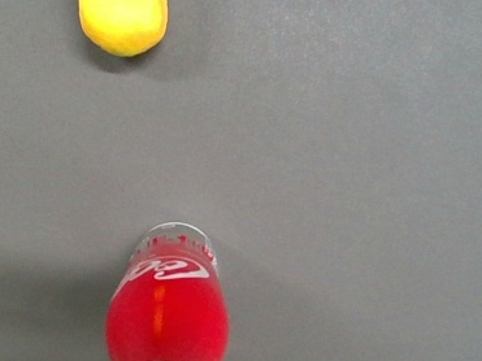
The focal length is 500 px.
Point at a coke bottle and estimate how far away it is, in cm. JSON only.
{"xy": [166, 327], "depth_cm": 16.9}
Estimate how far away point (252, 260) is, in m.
0.31
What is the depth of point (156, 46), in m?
0.28
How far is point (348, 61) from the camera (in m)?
0.28
